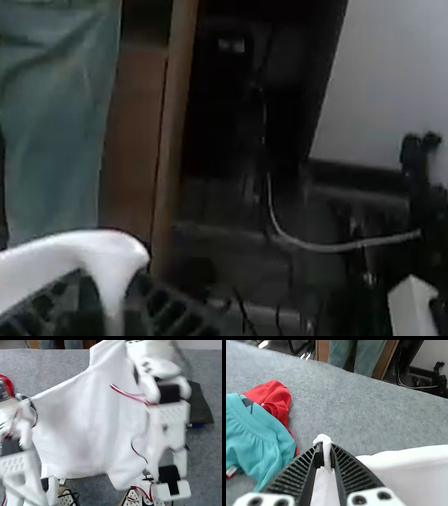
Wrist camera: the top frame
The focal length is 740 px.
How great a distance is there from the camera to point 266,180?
1951 mm

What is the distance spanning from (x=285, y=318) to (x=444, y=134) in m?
0.577

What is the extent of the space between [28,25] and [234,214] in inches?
40.00

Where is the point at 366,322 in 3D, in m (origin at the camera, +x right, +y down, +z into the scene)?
(0.289, 0.316, 1.559)

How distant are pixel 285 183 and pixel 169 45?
856mm

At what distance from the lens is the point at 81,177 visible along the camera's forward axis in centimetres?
108.4

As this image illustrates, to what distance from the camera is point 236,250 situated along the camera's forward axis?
5.698 ft

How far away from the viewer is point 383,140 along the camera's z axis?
1911mm

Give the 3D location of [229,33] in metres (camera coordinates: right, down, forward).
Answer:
(0.011, -0.309, 1.715)

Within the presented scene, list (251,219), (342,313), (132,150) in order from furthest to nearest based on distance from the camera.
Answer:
(251,219) → (342,313) → (132,150)

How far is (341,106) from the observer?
1.891 meters

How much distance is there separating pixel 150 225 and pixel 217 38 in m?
0.535

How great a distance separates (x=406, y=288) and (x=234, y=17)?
72.0 cm

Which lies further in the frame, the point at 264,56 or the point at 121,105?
the point at 264,56

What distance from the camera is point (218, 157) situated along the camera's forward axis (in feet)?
6.352

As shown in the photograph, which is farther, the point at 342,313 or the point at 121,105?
the point at 342,313

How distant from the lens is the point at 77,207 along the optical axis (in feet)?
3.643

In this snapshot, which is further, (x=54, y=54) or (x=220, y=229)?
(x=220, y=229)

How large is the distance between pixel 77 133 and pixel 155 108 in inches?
9.45

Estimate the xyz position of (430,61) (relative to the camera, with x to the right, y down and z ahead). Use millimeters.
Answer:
(472, -245, 1770)

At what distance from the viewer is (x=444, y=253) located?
1.577 metres

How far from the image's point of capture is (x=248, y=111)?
1.907 meters

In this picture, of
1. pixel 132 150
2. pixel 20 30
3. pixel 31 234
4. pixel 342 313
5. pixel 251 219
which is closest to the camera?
pixel 20 30
